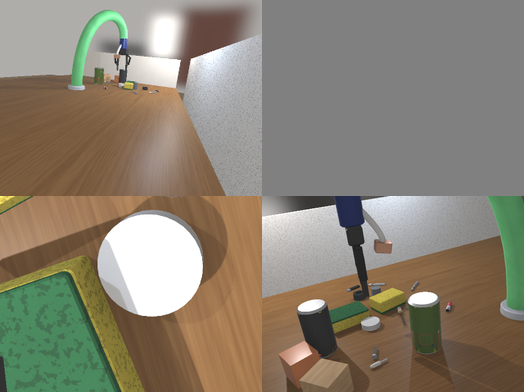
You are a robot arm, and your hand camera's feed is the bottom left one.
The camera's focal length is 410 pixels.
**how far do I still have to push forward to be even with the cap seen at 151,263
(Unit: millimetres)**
Around 98 millimetres forward.

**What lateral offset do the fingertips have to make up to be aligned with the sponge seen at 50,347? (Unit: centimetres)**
For the sponge seen at 50,347: 5.3 centimetres left.

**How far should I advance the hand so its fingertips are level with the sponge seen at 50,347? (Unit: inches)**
Roughly 3.1 inches ahead of the tips.

